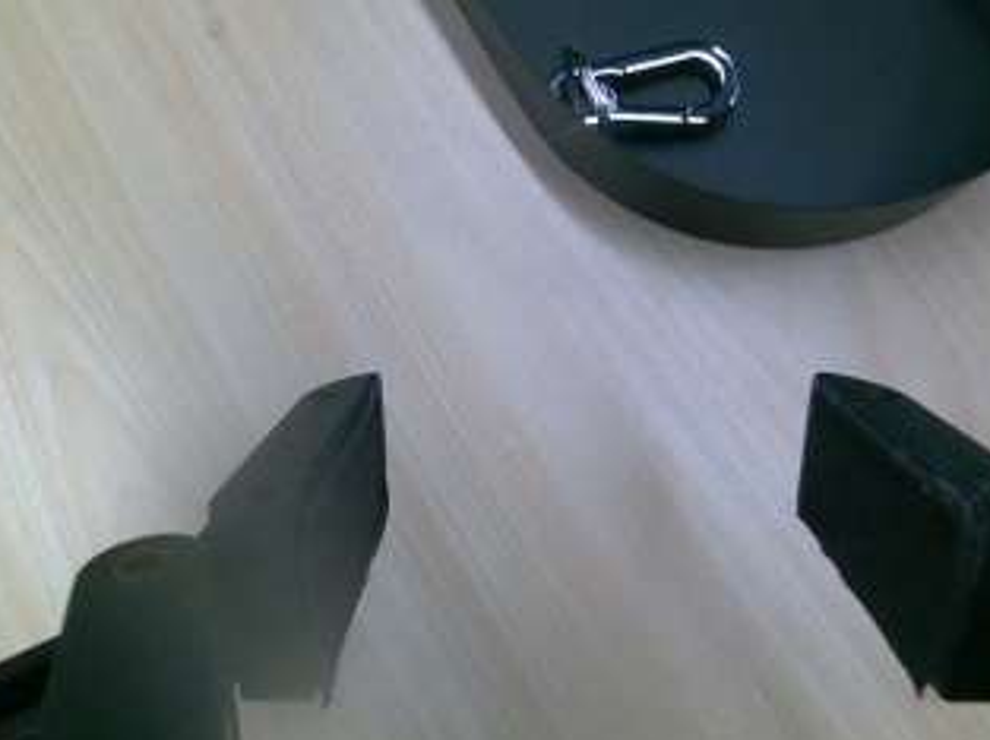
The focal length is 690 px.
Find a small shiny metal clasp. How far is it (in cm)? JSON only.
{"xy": [586, 83], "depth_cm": 17.5}
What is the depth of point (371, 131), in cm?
18.0
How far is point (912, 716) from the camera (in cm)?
16.1
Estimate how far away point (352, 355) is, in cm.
17.4
